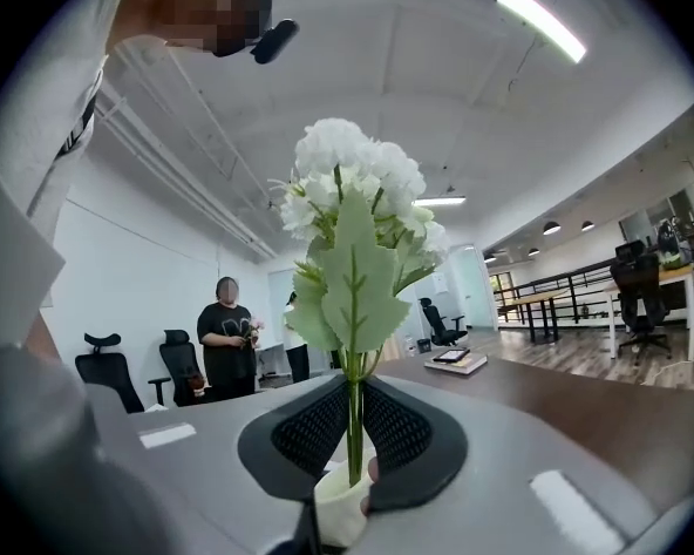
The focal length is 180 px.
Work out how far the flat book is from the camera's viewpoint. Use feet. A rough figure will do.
approximately 2 feet
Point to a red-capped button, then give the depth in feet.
can't see any red-capped button
